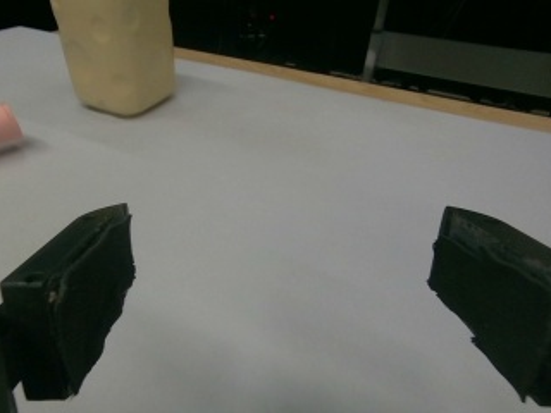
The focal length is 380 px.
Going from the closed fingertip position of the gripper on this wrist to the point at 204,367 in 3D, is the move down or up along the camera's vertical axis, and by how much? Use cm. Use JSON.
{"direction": "down", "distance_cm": 6.7}

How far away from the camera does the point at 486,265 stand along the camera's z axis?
0.080m

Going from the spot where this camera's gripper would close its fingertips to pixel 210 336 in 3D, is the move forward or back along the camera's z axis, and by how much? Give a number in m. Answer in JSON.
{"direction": "forward", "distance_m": 0.068}

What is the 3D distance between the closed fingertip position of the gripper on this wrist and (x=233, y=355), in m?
0.090

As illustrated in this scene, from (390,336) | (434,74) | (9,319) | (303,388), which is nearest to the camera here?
(9,319)

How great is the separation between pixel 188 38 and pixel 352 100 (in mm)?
1437

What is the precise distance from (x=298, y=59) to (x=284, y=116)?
1.565 m

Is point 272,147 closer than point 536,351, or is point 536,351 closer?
point 536,351

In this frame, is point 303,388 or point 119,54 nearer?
point 303,388

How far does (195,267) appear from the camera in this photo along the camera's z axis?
0.213 m

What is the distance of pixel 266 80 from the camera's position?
0.450m

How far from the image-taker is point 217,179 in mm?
282

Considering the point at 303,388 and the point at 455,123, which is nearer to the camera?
the point at 303,388

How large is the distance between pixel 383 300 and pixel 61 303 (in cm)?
17.7

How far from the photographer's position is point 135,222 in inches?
9.42

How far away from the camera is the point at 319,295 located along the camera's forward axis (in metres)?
0.205

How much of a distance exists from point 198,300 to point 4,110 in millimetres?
225

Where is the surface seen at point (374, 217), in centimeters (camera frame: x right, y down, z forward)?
(6.7, 0.8, 26.1)

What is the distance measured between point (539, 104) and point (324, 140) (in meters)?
1.528

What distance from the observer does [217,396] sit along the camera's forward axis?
0.159 m

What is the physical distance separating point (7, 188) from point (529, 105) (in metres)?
1.749

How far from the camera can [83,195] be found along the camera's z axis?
257 mm

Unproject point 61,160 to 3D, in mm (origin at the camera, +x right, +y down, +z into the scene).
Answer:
(-173, -37, 288)

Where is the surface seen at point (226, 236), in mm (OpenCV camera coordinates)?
(-31, 19, 235)

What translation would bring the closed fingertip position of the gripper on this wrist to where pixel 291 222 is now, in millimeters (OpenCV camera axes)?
(11, 4, 138)

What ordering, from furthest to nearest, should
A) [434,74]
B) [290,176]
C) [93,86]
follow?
[434,74] → [93,86] → [290,176]

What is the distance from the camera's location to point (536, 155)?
13.38 inches
